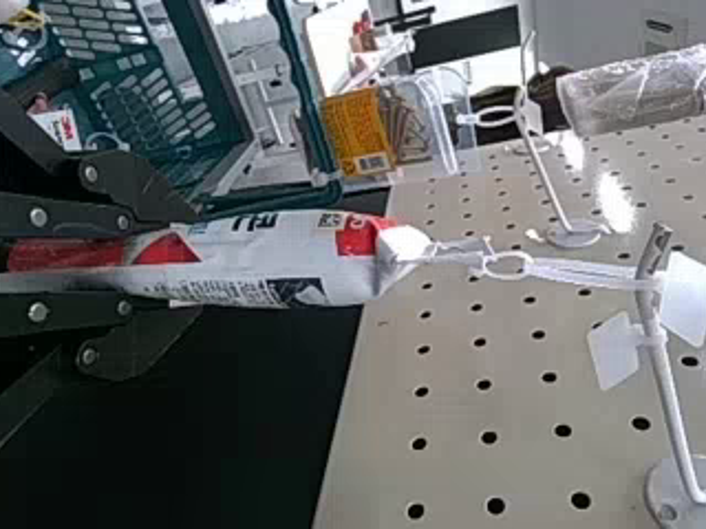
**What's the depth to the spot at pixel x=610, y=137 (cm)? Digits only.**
41.2

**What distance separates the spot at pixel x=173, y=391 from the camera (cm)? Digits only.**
28.3

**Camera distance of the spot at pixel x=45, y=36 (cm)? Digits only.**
42.8

